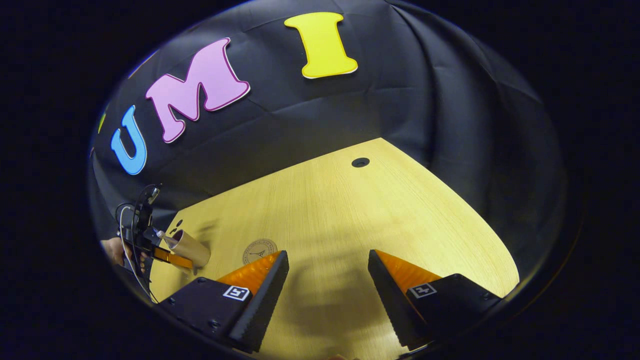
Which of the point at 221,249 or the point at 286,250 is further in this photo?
the point at 221,249

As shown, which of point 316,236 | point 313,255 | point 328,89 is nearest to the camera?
point 313,255

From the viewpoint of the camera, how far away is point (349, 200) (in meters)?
0.345

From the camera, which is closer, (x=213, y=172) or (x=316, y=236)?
(x=316, y=236)

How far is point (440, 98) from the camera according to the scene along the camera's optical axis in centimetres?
31.5

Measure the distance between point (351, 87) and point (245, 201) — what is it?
539 mm

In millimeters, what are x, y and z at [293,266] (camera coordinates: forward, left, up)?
(244, 49, -163)

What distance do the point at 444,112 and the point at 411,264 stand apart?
0.499 metres

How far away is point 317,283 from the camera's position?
0.669 feet

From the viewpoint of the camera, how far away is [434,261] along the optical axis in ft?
0.530

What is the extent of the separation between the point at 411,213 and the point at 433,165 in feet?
1.178

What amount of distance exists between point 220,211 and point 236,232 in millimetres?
195

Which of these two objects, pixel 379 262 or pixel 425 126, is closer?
pixel 379 262

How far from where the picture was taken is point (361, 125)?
0.510m

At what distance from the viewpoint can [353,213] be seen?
307 millimetres

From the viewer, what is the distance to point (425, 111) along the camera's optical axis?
407mm

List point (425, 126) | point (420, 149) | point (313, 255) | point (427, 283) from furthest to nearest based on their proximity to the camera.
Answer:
point (420, 149), point (425, 126), point (313, 255), point (427, 283)

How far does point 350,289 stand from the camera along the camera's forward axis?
0.590 feet

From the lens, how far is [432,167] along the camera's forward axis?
1.578 feet

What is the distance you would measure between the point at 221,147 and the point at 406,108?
0.654 m

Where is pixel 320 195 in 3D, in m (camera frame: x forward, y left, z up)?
(0.398, 0.002, -0.032)

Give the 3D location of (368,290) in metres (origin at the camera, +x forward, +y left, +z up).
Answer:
(0.170, -0.066, -0.166)

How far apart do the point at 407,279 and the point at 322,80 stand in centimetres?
50.9
